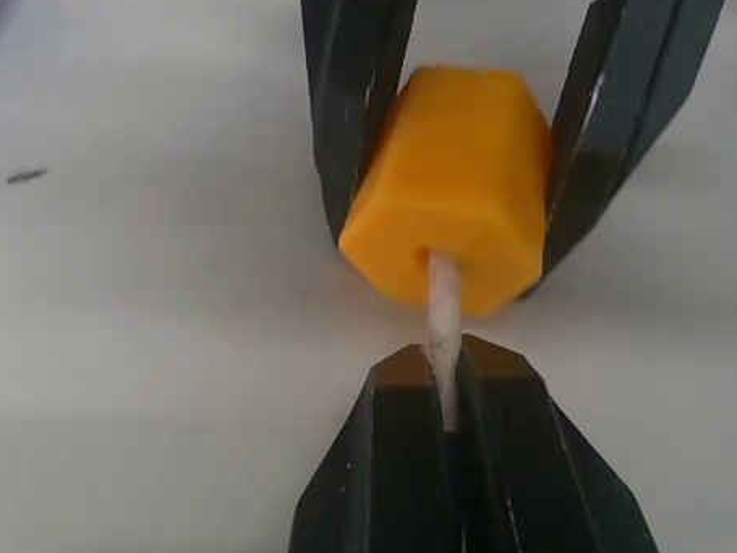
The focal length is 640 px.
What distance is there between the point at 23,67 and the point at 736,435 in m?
0.160

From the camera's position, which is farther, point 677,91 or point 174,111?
point 174,111

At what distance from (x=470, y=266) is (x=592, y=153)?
0.023 meters

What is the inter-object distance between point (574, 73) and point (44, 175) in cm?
9.9

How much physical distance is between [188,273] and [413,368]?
48 mm

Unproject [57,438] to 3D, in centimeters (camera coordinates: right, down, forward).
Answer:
(-4.7, 2.4, 9.5)

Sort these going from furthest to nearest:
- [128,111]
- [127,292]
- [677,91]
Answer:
[128,111] > [127,292] > [677,91]

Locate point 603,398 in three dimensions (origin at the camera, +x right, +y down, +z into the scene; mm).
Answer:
(38, 20, 101)

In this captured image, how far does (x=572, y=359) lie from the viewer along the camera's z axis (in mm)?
104

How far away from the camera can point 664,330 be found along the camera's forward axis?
109 millimetres

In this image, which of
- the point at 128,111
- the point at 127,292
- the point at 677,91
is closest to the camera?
the point at 677,91

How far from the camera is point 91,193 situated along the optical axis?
123 millimetres

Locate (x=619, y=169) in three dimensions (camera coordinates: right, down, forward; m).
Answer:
(0.035, -0.015, 0.089)

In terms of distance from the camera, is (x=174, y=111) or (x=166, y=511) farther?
(x=174, y=111)

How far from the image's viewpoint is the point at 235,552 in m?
0.086

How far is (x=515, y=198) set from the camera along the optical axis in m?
0.089

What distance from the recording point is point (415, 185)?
8.9cm

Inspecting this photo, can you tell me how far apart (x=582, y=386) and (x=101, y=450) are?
7.5 cm

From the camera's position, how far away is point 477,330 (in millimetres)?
106

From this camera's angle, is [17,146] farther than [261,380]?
Yes

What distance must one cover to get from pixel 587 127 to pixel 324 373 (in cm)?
5.4

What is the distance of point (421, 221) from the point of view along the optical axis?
9.0cm

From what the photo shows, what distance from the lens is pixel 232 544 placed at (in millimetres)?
87
